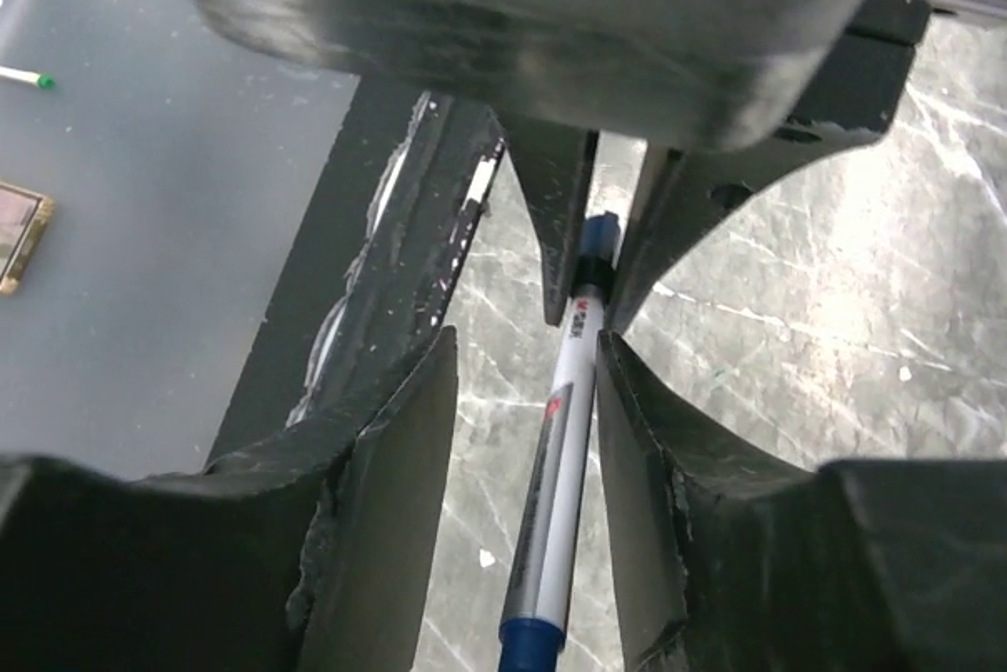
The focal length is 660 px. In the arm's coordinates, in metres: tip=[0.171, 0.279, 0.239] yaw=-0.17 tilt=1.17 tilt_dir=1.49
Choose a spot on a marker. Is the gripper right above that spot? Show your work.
Marker: at (536, 614)
Where the gripper would land: (626, 414)
Offset right in the picture ~ 0.010 m (measured in the arm's xy plane; from this camera angle, the point appears left of the landing spot)
Offset up in the picture ~ -0.048 m
Picture right, in the arm's axes = (cos(yaw), sin(yaw)) = (cos(-0.17), sin(-0.17)) = (0.986, -0.169)
Picture up, in the arm's axes = (-sin(yaw), cos(yaw)) = (0.169, 0.986)
Move = offset right * picture right + offset up * picture up = 0.010 * (0.986, -0.169) + (-0.048) * (0.169, 0.986) = (0.002, -0.049) m
Target = tip + move = (0.171, 0.279) + (0.002, -0.049) = (0.173, 0.230) m
Distance to move = sqrt(0.002**2 + (-0.049)**2) = 0.049 m
Lined up (within 0.02 m)? 0.049 >= 0.02, so no
